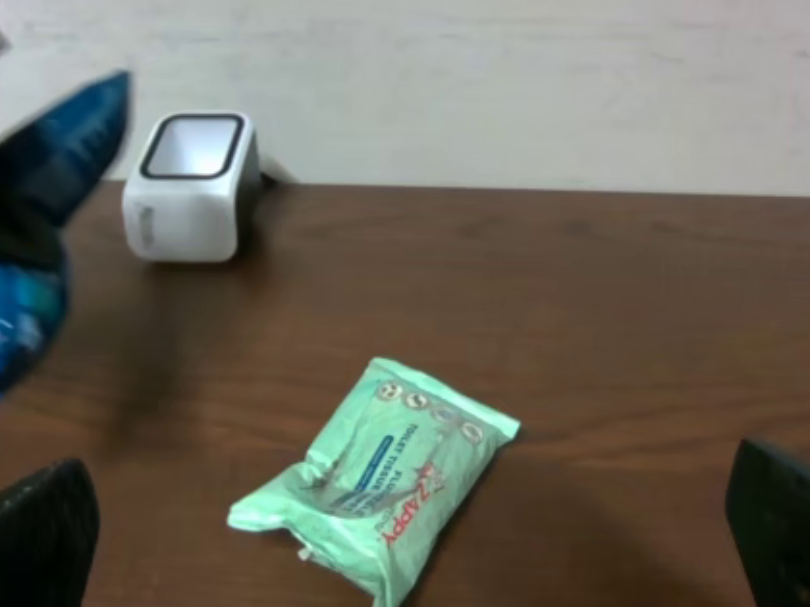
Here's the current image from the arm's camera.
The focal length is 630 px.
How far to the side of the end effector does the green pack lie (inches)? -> 0.6 inches to the left
